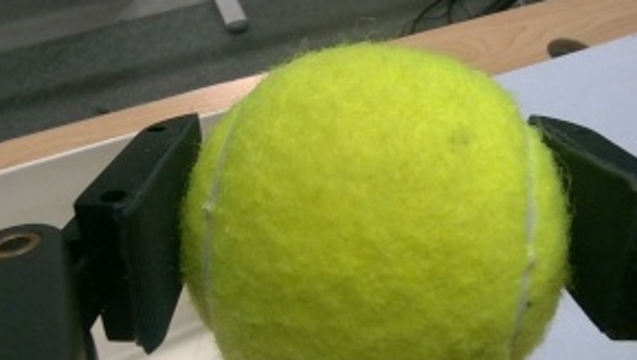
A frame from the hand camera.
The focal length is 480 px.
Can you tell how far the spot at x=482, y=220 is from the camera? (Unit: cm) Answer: 7.3 cm.
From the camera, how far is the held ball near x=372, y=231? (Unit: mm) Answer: 71 mm.
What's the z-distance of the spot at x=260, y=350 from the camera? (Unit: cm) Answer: 7.8 cm.
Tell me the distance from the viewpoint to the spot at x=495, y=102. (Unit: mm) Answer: 84 mm.
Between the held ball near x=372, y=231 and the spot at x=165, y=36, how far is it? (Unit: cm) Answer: 161.1 cm.
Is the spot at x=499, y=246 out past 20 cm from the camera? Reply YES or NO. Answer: NO.
